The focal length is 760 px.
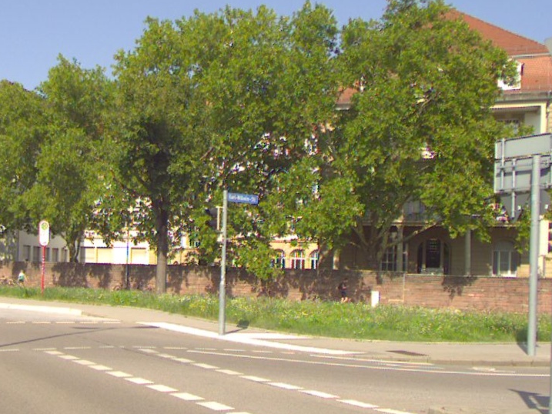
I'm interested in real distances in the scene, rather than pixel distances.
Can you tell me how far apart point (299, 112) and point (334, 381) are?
46.5 meters

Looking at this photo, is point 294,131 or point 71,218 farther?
point 294,131

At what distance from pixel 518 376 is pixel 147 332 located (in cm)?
762

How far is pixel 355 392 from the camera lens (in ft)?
32.6

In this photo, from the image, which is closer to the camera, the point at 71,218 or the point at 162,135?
the point at 162,135

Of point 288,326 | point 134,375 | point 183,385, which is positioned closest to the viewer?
point 183,385

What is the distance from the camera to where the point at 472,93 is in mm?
45554

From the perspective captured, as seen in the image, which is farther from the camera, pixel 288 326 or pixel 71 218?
pixel 71 218

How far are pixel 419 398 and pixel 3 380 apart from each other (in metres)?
5.20

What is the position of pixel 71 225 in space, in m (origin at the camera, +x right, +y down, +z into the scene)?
(-13.71, 1.11, 50.46)

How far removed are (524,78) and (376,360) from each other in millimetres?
37246

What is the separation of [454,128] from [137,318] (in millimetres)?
27953

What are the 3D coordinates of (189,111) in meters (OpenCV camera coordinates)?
(-4.04, -4.28, 36.07)

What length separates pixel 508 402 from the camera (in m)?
10.5

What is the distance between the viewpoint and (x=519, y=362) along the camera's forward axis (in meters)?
18.3

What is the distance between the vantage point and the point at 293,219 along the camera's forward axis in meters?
51.7

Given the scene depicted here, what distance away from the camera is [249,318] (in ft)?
72.2

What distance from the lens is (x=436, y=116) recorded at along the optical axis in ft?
150

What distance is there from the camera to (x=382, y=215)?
5155cm

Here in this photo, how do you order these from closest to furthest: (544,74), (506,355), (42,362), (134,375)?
(134,375) < (42,362) < (506,355) < (544,74)

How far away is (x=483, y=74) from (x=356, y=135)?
712 cm

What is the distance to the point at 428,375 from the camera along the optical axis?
44.1 feet

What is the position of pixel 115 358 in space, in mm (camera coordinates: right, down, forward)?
(-2555, 2367, 12159)
